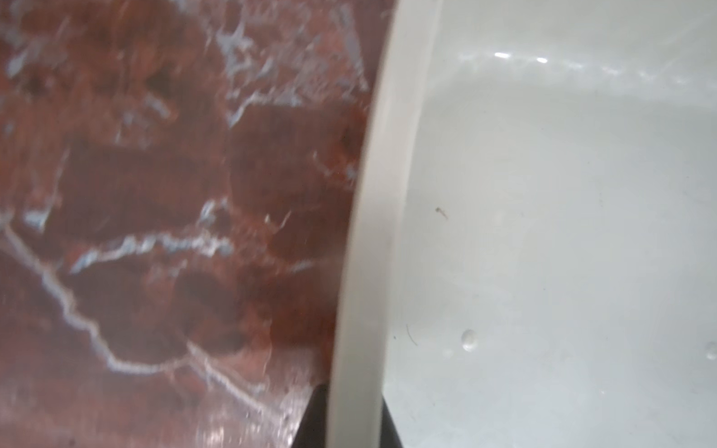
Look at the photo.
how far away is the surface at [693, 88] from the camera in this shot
13.1 centimeters.
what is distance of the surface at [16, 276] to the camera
10.1 centimeters.
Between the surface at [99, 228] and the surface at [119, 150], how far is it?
2.7 centimeters.
